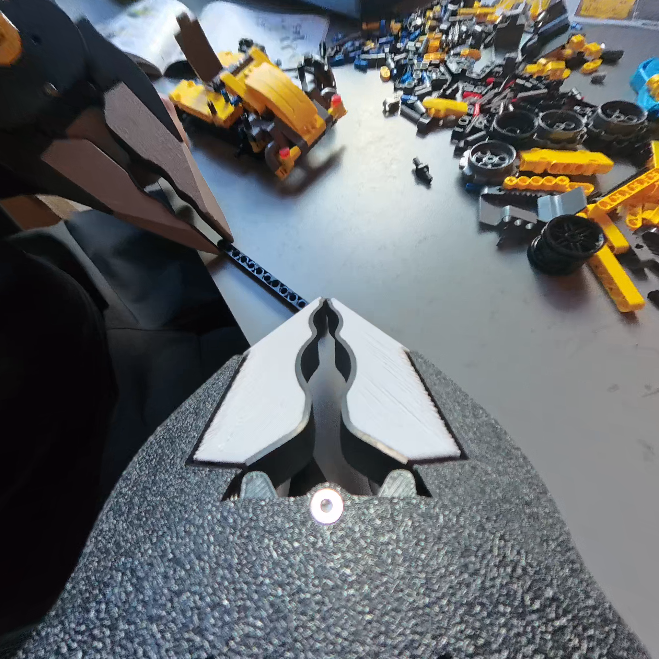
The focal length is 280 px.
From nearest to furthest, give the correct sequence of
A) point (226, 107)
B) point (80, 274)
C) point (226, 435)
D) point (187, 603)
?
point (187, 603) → point (226, 435) → point (226, 107) → point (80, 274)

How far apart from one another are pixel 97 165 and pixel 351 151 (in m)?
0.18

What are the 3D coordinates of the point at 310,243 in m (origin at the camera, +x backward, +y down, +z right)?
(-0.201, -0.063, -0.014)

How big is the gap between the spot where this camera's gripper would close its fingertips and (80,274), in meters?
0.33

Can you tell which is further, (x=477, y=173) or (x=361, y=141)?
(x=361, y=141)

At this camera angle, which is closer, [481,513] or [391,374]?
[481,513]

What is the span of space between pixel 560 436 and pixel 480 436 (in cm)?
10.3

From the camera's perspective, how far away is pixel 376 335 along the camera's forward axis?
106 millimetres

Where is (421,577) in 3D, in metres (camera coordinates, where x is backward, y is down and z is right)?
(-0.043, 0.039, 0.014)

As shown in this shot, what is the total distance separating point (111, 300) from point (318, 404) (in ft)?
0.95

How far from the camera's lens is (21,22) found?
143 millimetres

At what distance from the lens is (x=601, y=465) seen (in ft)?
0.42

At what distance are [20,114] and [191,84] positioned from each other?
0.473 feet

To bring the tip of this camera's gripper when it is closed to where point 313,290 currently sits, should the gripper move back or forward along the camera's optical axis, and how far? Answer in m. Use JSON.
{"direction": "forward", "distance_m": 0.031}

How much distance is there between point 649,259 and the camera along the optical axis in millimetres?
160

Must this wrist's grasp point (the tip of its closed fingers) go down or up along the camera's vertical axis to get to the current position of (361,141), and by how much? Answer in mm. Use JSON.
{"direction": "up", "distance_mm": 150}

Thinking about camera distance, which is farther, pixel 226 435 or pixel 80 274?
pixel 80 274

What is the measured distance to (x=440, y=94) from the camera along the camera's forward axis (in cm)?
25.0

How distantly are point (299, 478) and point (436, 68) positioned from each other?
372 mm

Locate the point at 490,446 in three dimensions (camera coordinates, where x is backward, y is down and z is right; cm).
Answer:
(-6.7, 2.8, 3.9)

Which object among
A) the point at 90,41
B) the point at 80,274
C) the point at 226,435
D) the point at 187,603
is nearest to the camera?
the point at 187,603

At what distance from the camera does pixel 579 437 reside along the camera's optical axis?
0.439ft

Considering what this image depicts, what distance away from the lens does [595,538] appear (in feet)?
0.39

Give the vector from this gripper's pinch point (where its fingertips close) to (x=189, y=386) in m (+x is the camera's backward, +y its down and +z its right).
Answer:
(-0.118, 0.070, -0.136)

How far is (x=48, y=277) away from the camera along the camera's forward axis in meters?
0.26

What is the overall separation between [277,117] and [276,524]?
256mm

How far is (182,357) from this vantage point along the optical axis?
0.29 m
